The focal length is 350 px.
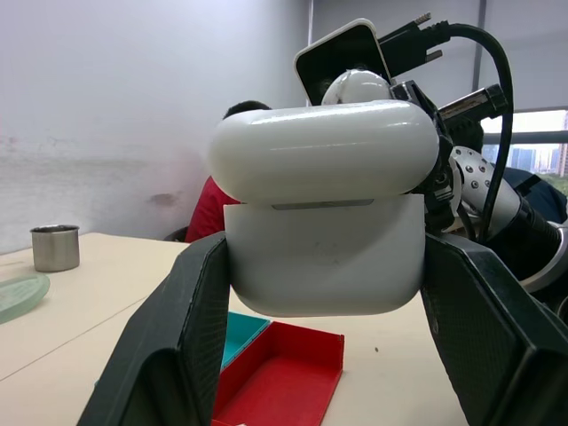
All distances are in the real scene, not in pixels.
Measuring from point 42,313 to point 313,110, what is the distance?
0.519 m

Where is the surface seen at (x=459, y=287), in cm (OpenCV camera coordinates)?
(3.8, 1.6, 7.3)

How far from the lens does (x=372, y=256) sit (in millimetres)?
86

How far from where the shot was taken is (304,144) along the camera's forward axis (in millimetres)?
75

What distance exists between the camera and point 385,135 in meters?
0.074

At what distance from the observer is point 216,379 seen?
77 millimetres

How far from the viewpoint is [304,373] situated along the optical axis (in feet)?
1.096

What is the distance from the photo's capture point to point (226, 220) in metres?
0.093

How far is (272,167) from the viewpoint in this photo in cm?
7.7

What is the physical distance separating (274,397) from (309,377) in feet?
0.144

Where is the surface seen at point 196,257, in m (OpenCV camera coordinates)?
(-0.020, 0.010, 0.083)

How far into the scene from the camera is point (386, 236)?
8.5 cm

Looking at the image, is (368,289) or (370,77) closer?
(368,289)

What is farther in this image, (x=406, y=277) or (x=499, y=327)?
(x=406, y=277)

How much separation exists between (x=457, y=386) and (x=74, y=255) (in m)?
0.753

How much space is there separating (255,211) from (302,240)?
14 mm

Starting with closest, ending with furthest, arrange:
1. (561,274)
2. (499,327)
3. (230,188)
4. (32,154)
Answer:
(499,327)
(230,188)
(561,274)
(32,154)
